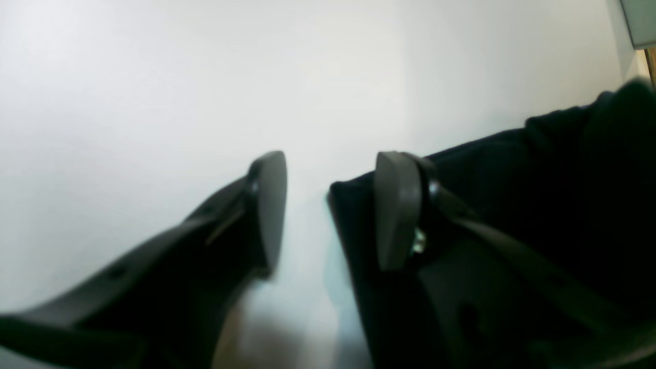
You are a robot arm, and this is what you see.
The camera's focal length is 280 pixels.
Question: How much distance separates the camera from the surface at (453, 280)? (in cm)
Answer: The surface at (453, 280) sits about 7.9 centimetres away.

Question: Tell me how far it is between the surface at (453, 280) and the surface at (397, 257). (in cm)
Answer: About 1.8 centimetres.

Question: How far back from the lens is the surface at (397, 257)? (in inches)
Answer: I'd say 3.6 inches.

